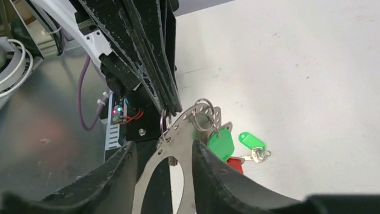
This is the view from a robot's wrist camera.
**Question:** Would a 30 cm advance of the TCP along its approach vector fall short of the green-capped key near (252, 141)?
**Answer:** No.

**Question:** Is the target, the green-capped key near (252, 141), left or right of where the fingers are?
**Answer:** Right.

